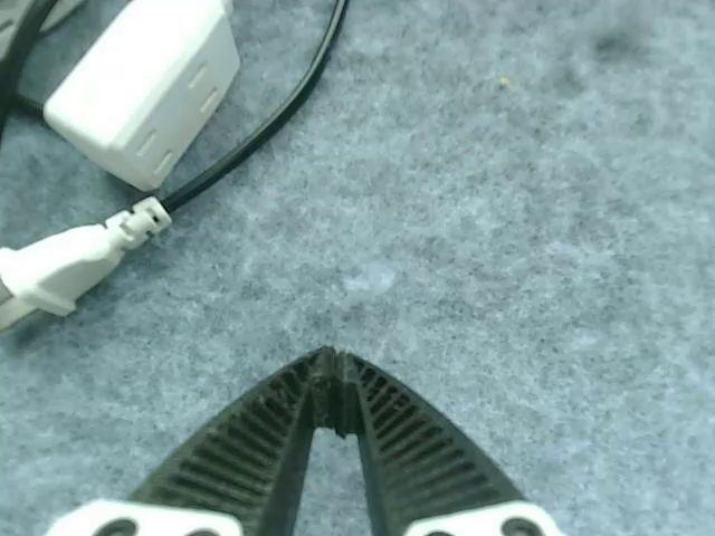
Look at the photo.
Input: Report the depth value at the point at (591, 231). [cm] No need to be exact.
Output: ~14 centimetres
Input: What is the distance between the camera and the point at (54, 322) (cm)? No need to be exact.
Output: ~14 centimetres
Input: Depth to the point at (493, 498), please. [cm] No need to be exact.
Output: ~8 centimetres
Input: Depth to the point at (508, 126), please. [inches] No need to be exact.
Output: ~6 inches
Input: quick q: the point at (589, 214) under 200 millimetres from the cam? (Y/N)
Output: Y
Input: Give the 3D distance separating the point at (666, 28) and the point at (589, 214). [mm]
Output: ~65 millimetres
